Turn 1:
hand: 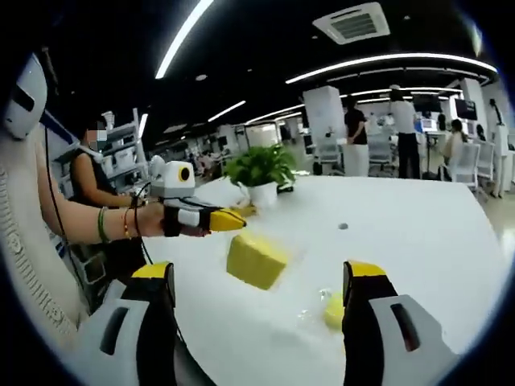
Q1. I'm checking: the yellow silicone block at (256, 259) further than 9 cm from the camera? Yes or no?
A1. yes

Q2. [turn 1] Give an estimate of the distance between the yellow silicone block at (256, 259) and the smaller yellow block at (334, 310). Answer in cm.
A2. 19.5 cm

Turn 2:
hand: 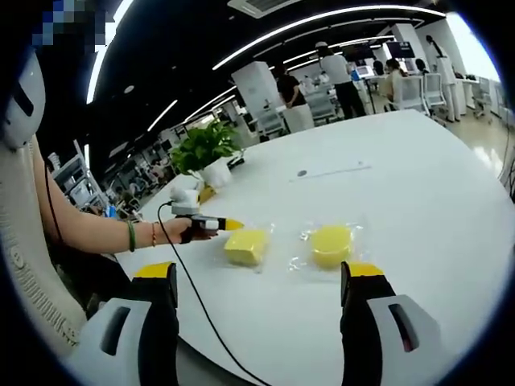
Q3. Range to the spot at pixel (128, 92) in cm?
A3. 212.1 cm

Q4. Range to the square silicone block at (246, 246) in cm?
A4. 34.7 cm

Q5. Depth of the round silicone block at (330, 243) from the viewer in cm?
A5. 26.0 cm

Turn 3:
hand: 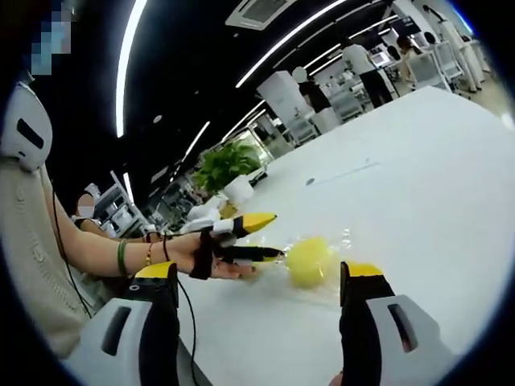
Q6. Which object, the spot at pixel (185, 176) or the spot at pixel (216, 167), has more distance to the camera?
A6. the spot at pixel (185, 176)

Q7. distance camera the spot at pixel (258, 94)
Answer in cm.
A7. 509.5 cm

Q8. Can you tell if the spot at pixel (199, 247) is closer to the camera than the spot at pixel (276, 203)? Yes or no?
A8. yes

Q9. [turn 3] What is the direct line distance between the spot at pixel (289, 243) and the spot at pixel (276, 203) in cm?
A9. 25.6 cm

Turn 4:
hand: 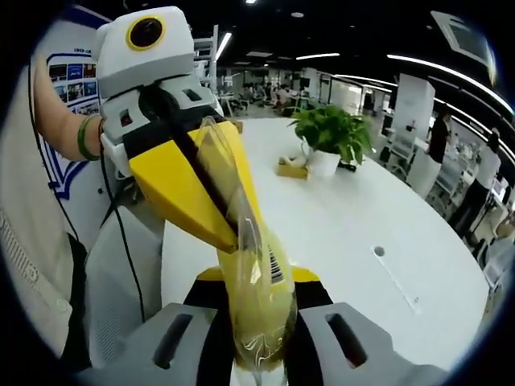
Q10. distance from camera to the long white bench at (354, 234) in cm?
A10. 46.3 cm

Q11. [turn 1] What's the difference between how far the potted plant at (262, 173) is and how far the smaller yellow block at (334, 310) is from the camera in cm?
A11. 55.7 cm

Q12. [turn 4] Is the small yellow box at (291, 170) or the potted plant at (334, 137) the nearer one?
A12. the potted plant

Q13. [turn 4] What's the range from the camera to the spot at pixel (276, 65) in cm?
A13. 507.3 cm

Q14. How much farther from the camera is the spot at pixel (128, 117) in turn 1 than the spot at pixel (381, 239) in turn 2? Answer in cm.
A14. 273.5 cm

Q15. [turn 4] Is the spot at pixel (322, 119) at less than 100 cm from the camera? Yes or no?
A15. yes

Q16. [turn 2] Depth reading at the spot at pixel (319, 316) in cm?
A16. 19.3 cm

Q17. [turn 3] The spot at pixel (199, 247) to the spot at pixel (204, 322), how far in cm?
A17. 20.1 cm

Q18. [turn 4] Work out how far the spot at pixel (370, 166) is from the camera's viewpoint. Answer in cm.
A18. 87.9 cm

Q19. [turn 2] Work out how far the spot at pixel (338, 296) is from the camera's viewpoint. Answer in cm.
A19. 20.8 cm

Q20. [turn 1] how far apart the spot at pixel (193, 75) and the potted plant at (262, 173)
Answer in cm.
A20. 321.8 cm

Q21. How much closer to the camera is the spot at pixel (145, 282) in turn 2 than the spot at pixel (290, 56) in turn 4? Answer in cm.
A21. 469.1 cm

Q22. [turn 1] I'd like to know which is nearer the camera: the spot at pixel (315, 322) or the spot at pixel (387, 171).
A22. the spot at pixel (315, 322)

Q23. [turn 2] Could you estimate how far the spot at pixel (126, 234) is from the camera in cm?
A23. 28.6 cm

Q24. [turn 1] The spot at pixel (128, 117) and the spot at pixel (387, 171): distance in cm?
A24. 584.0 cm

